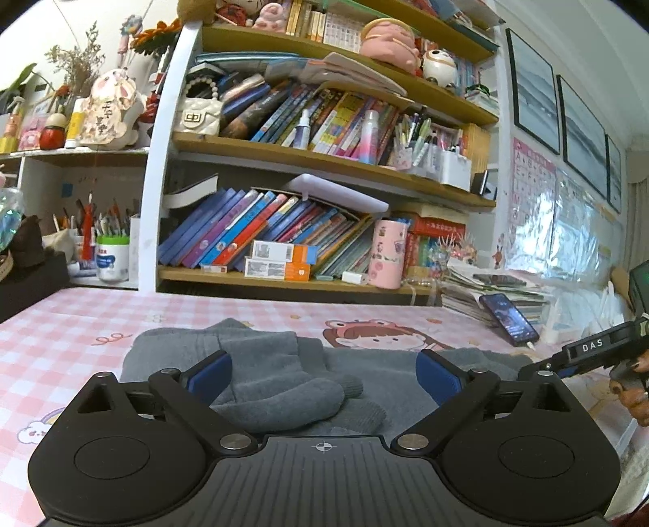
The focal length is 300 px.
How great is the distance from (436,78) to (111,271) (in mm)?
973

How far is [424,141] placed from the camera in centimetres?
69.2

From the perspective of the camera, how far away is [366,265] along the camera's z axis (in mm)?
794

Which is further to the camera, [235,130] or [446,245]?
[446,245]

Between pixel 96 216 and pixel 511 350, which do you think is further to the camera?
pixel 96 216

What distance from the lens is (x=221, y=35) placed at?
49.6 centimetres

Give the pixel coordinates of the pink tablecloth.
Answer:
(61,324)

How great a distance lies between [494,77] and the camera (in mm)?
758

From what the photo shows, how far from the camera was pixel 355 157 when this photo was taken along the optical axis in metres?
0.73

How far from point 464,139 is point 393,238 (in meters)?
0.46

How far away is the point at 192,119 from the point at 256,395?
575 mm

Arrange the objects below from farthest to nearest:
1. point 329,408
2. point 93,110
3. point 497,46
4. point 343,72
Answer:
point 497,46 > point 343,72 > point 93,110 > point 329,408

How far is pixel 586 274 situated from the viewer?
1.77m

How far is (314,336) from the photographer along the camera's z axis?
45.7 centimetres

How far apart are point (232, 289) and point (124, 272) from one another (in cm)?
26.3

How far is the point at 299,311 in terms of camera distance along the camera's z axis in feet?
1.88

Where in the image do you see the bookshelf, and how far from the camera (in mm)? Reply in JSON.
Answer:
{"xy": [325, 280], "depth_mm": 727}

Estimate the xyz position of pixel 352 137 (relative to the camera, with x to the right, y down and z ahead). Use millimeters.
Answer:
(70, -365, 718)

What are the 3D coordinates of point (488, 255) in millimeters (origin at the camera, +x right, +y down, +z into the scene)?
(515, -78, 860)
